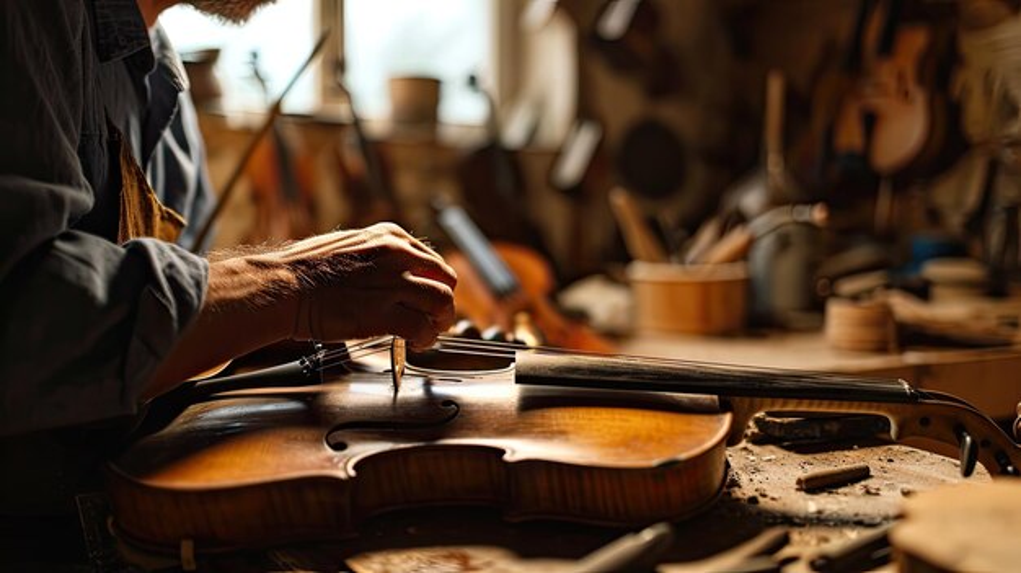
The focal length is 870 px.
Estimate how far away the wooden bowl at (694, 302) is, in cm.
252.5
